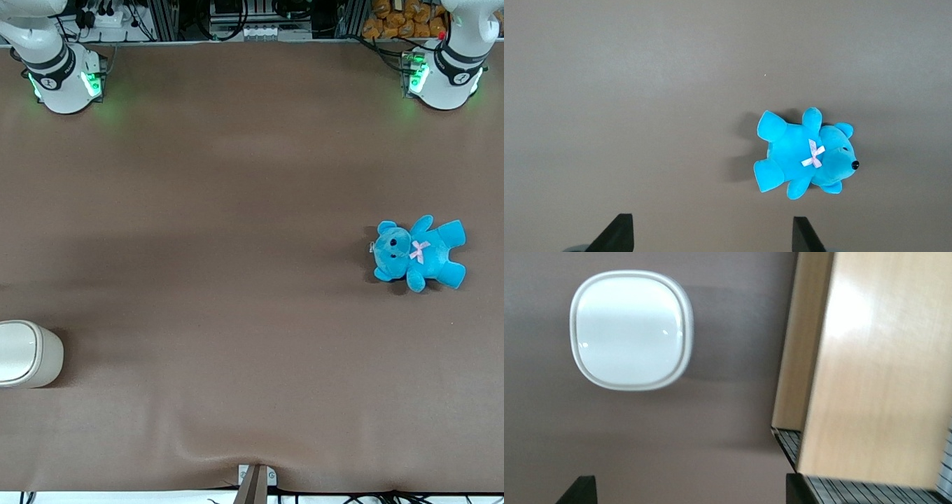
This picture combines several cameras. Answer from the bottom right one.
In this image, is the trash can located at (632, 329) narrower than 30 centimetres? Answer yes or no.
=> Yes.
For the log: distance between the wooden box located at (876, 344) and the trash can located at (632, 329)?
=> 25.4 centimetres.
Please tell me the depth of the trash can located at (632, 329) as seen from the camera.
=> 34.4 centimetres.
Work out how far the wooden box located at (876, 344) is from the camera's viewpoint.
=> 32.3 centimetres.
